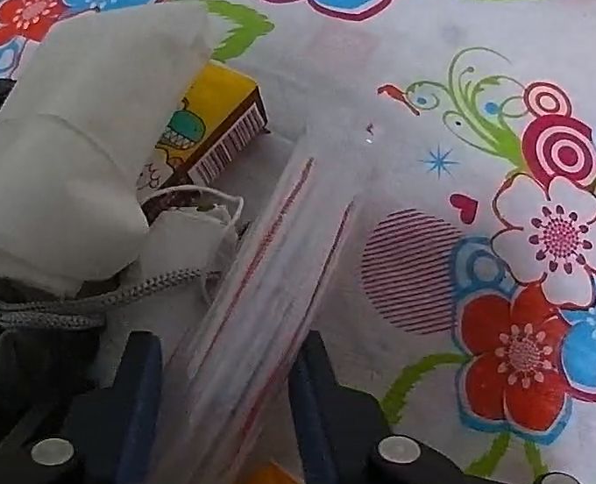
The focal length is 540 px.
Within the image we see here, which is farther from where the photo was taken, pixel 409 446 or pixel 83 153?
pixel 83 153

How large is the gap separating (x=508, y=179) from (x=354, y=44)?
80 millimetres

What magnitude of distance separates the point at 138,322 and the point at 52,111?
0.06m

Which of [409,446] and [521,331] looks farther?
[521,331]

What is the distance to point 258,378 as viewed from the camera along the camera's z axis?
0.11 metres

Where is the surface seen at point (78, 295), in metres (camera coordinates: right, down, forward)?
(-0.055, 0.014, 0.127)

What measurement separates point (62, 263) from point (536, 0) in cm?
20.3

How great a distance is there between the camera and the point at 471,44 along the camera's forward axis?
0.19 m

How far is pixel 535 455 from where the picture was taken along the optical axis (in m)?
0.12

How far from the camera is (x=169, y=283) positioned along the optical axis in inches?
5.06

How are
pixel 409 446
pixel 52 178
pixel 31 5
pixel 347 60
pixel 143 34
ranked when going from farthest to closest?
pixel 31 5
pixel 347 60
pixel 143 34
pixel 52 178
pixel 409 446

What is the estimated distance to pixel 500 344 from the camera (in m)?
0.13

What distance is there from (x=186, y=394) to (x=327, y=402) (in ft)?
0.10

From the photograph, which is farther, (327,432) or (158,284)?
(158,284)

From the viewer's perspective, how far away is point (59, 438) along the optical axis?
0.08 m

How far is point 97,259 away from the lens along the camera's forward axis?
118 millimetres

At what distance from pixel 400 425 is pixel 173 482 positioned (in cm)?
5.8

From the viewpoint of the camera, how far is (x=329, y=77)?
187 mm

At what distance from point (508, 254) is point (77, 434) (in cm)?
11.9

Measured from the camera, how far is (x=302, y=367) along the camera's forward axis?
4.23 inches

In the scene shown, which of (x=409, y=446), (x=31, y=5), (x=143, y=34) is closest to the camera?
(x=409, y=446)

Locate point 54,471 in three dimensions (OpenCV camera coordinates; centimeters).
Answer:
(-3.5, 3.4, 6.9)

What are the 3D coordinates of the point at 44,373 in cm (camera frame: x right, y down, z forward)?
(-6.1, 3.3, 11.8)
